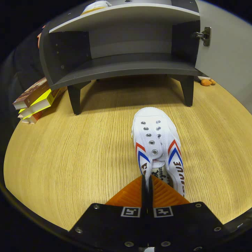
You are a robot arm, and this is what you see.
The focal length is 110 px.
The distance from the camera to the shoe cabinet near 127,66 is 20.4 cm.
The distance from the camera to the point at 197,161 is 16.2 cm.
Measured from the camera, the white canvas shoe near 156,139 is 14.7 cm away.
Measured from the camera, the point at 190,187 is 13.3 cm away.
Of the point at 108,158 and the point at 162,61, the one with the larger depth is the point at 162,61.
From the lens, the point at 80,95 is about 38.2 cm away.
The estimated distance from the wooden floor near 78,157 to the white canvas shoe near 156,139 is 15.3 cm.
The distance between the lens and the wooden floor near 78,157 is 20.1 cm.
